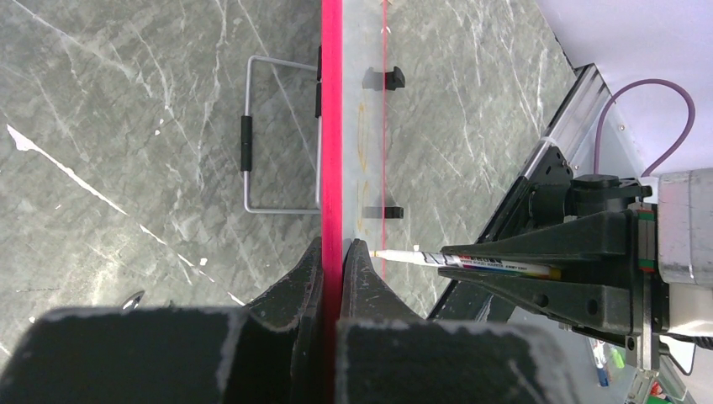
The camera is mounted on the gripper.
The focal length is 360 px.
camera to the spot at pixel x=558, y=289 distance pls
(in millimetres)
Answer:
198 millimetres
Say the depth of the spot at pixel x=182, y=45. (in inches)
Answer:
12.7 inches
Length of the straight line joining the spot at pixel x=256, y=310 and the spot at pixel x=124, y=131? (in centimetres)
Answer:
29.9 centimetres
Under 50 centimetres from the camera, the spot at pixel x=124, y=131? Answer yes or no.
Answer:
yes
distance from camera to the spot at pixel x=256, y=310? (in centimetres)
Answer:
7.6 centimetres
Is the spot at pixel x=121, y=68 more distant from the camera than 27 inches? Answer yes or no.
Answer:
no
